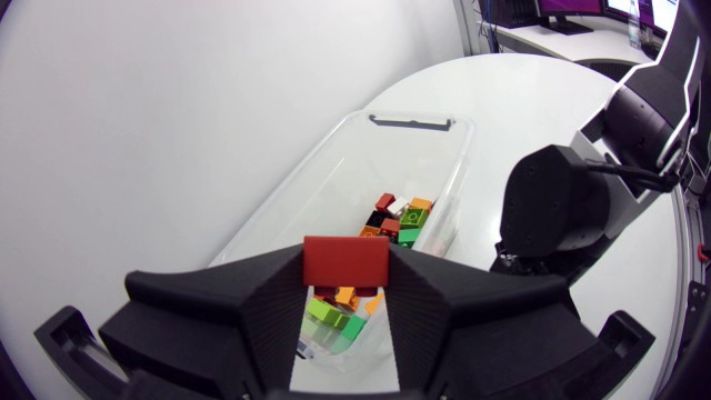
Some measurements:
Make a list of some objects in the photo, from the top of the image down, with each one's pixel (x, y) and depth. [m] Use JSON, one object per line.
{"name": "clear plastic bin", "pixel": [334, 190], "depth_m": 0.347}
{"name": "green toy block", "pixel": [413, 217], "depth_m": 0.357}
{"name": "green toy block", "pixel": [406, 238], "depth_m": 0.315}
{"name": "orange toy block", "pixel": [344, 296], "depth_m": 0.312}
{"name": "green toy block", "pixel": [321, 310], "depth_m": 0.274}
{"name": "green toy block", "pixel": [354, 325], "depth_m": 0.277}

